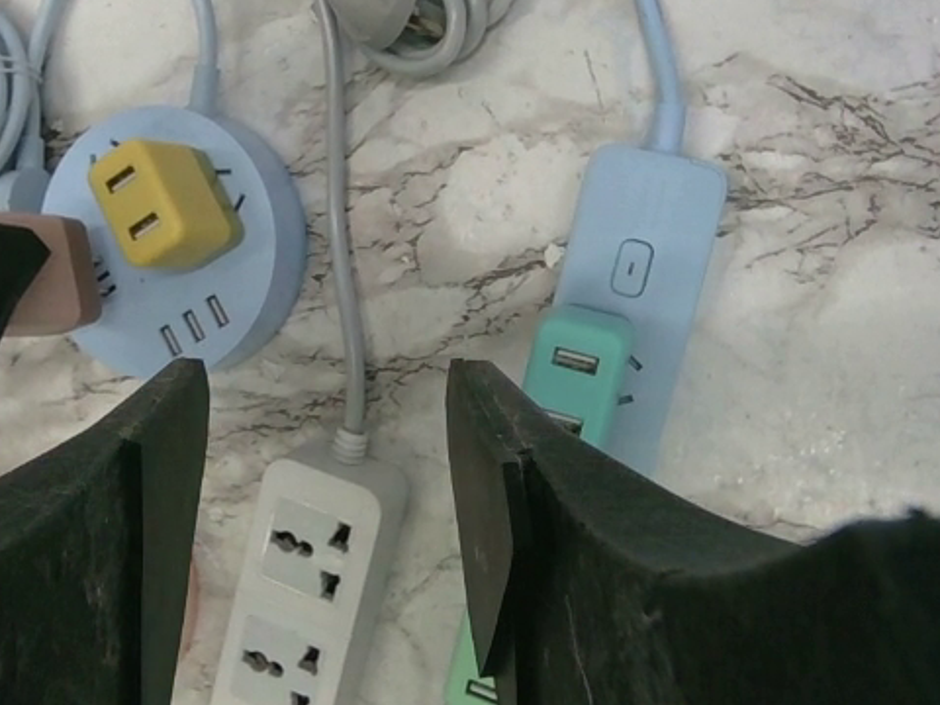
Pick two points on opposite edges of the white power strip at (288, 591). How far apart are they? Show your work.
Actual size ≈ 5.3 cm
Endpoints: (240, 580), (377, 614)
Apparent size = √((377 − 240)² + (614 − 580)²) = 141 px
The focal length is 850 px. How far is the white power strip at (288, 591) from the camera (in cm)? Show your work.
Depth = focal length × actual size ÷ apparent size = 850 × 5.3 ÷ 141 = 32.0 cm
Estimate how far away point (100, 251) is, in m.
0.338
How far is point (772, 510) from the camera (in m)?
0.289
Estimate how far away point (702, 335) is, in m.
0.294
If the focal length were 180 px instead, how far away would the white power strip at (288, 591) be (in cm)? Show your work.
Depth = focal length × actual size ÷ apparent size = 180 × 5.3 ÷ 141 = 6.8 cm
